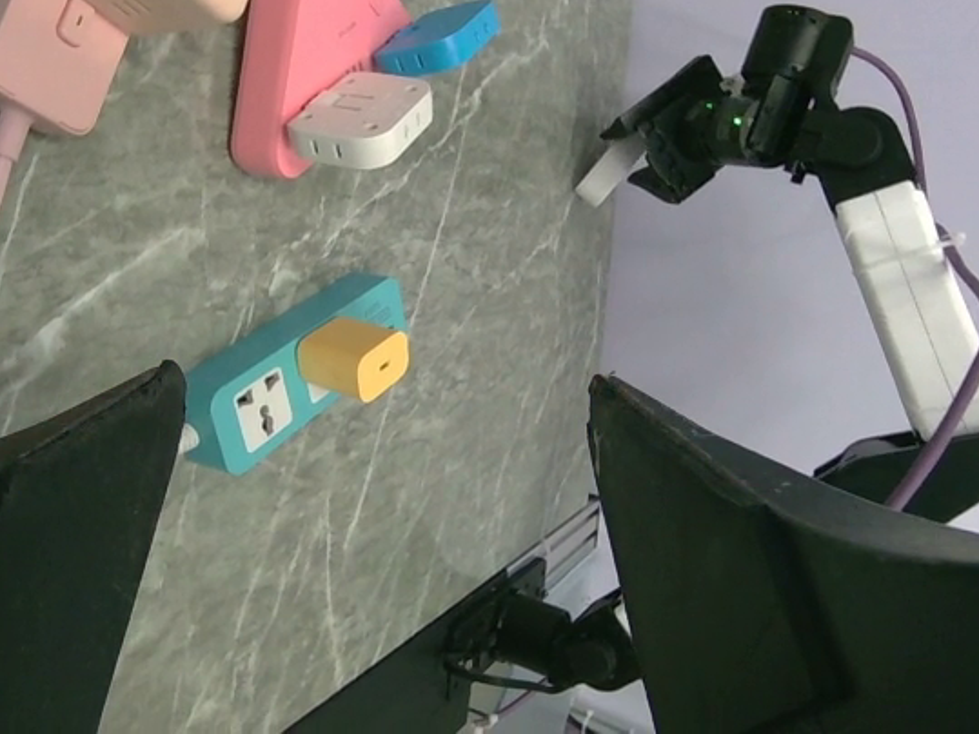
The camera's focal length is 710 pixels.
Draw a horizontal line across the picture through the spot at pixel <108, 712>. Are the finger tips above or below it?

above

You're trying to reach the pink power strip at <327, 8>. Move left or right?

left

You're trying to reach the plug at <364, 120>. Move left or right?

left

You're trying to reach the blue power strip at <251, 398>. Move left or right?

left

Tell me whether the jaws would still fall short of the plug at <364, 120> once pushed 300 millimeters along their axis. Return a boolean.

false

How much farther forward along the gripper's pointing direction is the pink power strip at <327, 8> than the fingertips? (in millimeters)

254 millimeters

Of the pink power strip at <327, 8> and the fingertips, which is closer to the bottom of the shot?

the fingertips

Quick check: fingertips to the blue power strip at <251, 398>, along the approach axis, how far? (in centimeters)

10.5 centimeters

